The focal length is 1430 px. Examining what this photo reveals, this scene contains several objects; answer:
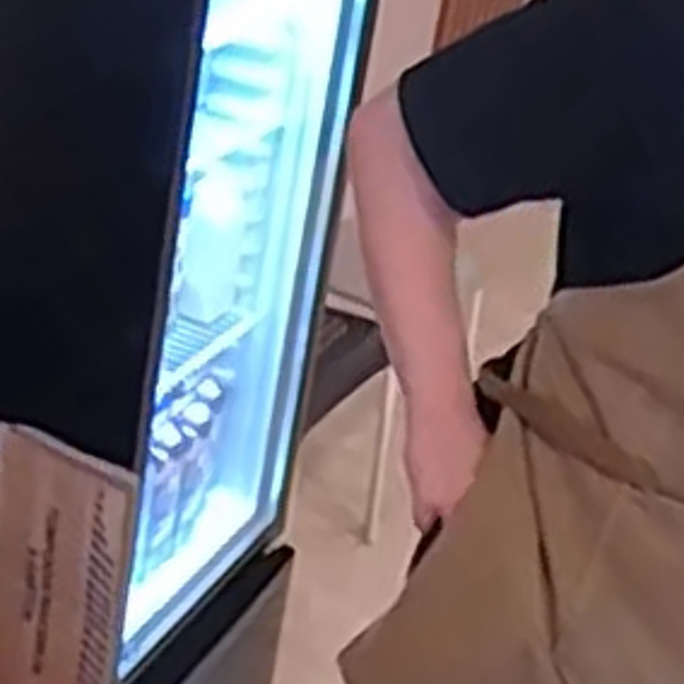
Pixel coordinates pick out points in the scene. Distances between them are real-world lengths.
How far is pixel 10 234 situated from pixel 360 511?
1.295m

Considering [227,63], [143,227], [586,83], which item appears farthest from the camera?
[227,63]

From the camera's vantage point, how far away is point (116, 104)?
150.7cm

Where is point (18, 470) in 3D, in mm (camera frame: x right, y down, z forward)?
(-358, 144, 1581)

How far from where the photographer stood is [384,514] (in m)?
2.732

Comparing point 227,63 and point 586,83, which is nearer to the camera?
point 586,83

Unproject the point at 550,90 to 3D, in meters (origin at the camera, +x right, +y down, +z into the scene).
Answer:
(0.164, -0.200, 1.149)

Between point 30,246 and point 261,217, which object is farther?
point 261,217

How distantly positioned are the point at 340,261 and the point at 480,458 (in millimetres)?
1100

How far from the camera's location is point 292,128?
1.883 m

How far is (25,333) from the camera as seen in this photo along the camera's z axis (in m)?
1.657

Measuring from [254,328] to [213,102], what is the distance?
37.1cm

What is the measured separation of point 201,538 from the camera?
201.5 centimetres

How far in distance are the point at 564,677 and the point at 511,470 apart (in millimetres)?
163

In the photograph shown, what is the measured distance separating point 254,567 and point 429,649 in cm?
85.5

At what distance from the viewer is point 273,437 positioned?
210.7cm

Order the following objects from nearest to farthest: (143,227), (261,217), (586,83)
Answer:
(586,83) → (143,227) → (261,217)

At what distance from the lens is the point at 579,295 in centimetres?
119.5

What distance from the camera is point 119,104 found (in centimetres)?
150.4

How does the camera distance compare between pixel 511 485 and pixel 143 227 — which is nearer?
pixel 511 485

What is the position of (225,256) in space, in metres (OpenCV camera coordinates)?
(-0.156, -0.114, 1.913)

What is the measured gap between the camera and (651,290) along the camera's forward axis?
1113mm

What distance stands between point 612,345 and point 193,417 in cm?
90.0
